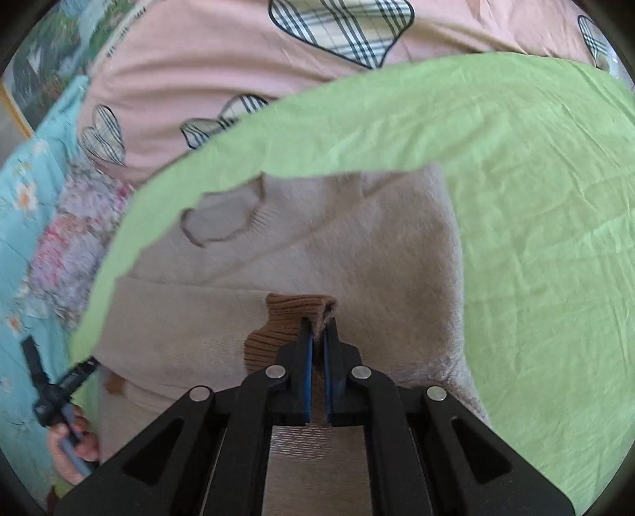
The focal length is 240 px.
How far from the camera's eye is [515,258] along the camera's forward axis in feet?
0.407

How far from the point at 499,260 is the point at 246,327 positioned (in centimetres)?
19.4

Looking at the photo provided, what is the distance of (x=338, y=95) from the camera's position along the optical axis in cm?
30.2

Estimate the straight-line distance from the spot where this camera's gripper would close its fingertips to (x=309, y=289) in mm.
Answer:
63

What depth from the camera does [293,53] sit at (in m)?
0.278

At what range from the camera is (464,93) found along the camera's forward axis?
8.42 inches

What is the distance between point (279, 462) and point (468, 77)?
475 millimetres

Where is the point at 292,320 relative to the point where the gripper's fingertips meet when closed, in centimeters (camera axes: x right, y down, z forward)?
(-1.3, -0.5, -0.2)

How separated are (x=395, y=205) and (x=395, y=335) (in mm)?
102

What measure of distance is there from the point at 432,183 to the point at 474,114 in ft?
0.455

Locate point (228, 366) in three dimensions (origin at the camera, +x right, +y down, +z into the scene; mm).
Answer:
(-69, 83, 171)

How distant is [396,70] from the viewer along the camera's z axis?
0.273m

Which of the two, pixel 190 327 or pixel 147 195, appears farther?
pixel 147 195

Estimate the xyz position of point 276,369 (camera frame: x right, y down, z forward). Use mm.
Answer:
(-13, 37, 77)

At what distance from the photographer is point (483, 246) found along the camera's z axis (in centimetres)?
14.1

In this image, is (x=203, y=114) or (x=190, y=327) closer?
(x=190, y=327)

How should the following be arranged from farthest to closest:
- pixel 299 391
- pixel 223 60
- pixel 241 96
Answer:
pixel 241 96 → pixel 223 60 → pixel 299 391

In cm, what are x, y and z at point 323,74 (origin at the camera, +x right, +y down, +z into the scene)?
(1.3, -30.3, 31.3)

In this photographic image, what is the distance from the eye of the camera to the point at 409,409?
0.209 feet

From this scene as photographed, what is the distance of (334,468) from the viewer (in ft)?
0.365

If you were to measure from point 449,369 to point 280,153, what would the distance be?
12.07 inches

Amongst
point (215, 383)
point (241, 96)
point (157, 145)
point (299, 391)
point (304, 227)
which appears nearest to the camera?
point (299, 391)

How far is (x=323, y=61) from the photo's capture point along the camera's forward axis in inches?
11.48

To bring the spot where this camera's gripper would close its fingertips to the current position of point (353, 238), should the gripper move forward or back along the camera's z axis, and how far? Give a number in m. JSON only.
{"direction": "forward", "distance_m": 0.065}

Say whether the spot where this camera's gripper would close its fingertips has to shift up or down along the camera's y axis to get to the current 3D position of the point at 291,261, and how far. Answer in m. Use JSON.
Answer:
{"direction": "up", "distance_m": 0.036}

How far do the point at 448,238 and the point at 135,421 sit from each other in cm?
36.1

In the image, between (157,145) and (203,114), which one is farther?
(157,145)
